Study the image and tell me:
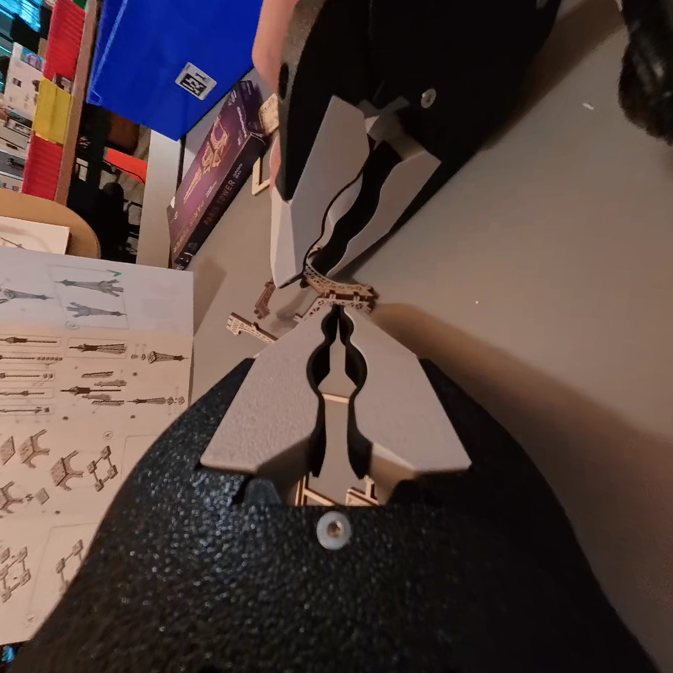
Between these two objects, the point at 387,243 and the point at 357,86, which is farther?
the point at 387,243

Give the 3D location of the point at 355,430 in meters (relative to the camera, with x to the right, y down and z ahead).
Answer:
(0.005, 0.025, 0.074)

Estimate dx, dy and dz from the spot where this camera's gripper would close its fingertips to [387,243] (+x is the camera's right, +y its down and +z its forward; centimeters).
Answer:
(3.0, -3.9, 1.1)

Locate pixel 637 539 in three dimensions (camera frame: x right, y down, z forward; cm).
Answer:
(9.5, 6.4, 8.9)

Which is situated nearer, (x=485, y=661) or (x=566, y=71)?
(x=485, y=661)

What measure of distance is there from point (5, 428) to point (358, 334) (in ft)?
1.14

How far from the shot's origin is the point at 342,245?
15.6 centimetres

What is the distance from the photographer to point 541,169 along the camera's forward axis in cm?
11.9

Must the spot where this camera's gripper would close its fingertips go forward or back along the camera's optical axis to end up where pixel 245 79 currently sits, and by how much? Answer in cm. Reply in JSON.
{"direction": "forward", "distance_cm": 15.3}

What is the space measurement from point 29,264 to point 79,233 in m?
0.09

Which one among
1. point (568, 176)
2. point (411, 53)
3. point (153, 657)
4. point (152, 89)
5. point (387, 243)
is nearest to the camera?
point (153, 657)

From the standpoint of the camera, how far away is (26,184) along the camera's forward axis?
122.2cm

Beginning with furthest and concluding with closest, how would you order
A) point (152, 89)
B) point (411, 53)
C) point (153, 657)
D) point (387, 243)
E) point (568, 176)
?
1. point (152, 89)
2. point (387, 243)
3. point (568, 176)
4. point (411, 53)
5. point (153, 657)

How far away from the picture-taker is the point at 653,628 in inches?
3.33

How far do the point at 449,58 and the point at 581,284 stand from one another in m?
0.09

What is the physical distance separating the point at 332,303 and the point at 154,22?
0.33 metres

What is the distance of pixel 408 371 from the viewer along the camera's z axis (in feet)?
0.30

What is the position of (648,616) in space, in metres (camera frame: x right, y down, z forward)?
(0.095, 0.085, 0.086)

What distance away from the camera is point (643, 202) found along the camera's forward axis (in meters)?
0.10

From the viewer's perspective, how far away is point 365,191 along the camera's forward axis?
0.14m

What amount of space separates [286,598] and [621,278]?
0.443 feet

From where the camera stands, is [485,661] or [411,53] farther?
[411,53]

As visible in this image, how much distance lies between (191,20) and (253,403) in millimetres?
364

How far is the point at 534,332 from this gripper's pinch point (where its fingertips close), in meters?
0.09

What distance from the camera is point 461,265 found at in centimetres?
13.5

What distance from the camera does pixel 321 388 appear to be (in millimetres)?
182

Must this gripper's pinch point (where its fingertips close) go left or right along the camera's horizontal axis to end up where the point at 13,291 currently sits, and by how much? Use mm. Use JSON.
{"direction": "left", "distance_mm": 269}
